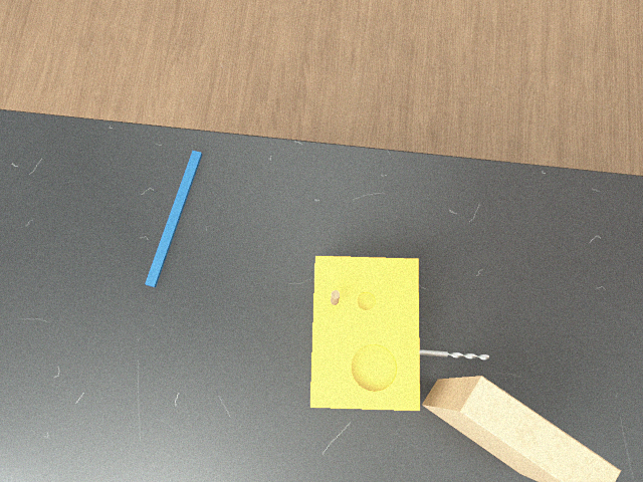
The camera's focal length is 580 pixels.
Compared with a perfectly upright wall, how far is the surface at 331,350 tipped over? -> About 90 deg.
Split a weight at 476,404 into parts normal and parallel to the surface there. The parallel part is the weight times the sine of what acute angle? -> About 0 deg.
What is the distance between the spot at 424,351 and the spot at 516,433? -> About 0.15 m.
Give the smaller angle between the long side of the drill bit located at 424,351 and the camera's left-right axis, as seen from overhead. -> About 4 deg.
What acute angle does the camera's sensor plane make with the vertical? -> About 76 deg.
